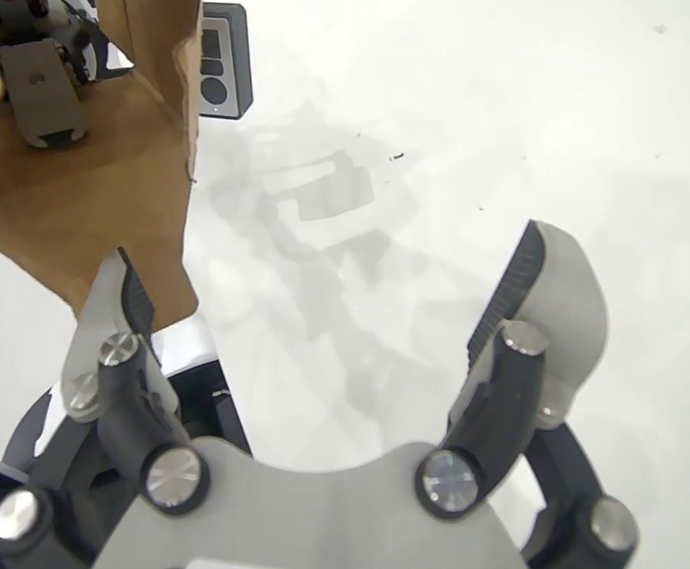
farther target (the spot at x=209, y=94, the spot at x=373, y=75): the spot at x=373, y=75
depth of the spot at x=249, y=229: 32.4cm
the spot at x=217, y=113 depth estimate: 23.1cm
estimated depth of the spot at x=586, y=322: 7.9cm
the spot at x=665, y=523 depth estimate: 20.7cm
the spot at x=373, y=75 to the spot at x=665, y=523 straight line: 35.2cm
